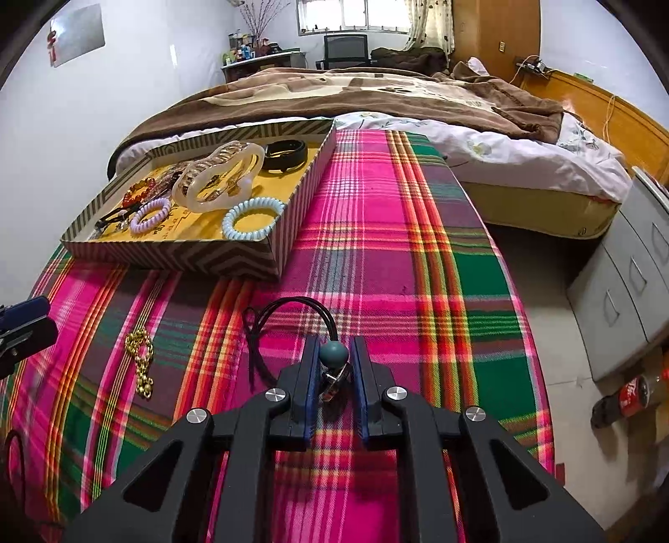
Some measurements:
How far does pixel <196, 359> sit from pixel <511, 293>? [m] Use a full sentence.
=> In the real scene, pixel <511, 293> and pixel <196, 359> are separated by 0.201m, point to point.
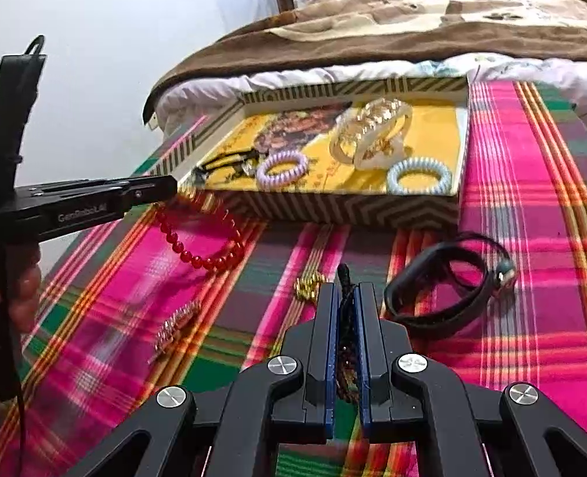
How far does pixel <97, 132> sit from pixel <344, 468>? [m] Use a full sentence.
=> In the real scene, pixel <344, 468> and pixel <97, 132> are separated by 1.576m, point to point.
